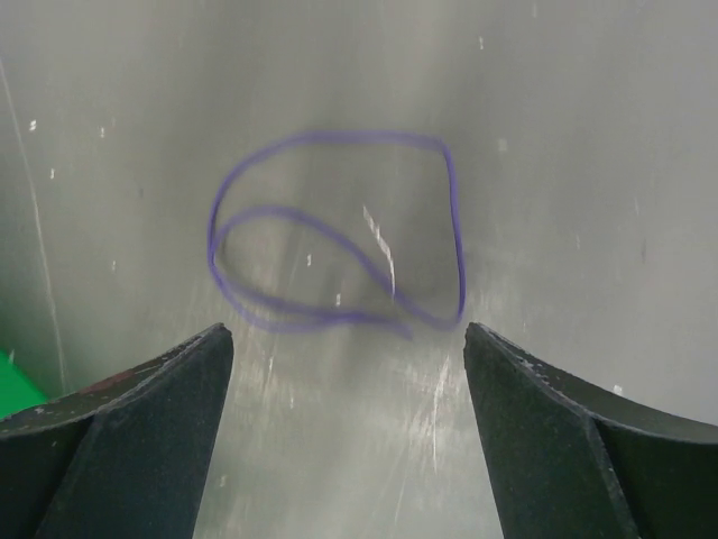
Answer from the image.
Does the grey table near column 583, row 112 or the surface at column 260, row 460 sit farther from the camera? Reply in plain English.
The surface at column 260, row 460 is further away.
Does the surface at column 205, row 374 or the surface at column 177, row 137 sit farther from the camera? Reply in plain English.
The surface at column 177, row 137 is further away.
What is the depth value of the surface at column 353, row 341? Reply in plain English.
Somewhere near 193 millimeters.
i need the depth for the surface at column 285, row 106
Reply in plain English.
Approximately 177 millimeters.
